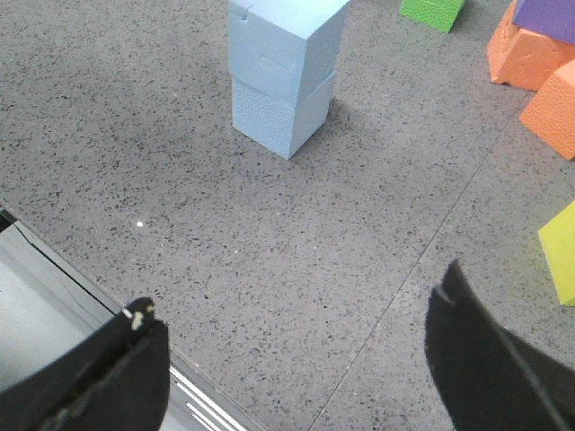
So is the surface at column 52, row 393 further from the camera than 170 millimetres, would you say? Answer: Nope.
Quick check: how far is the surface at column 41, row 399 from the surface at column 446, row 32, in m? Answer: 0.521 metres.
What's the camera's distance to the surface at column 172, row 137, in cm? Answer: 37.3 centimetres.
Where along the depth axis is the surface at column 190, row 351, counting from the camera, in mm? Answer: 280 millimetres.
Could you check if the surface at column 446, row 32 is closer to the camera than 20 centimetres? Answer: Nope.
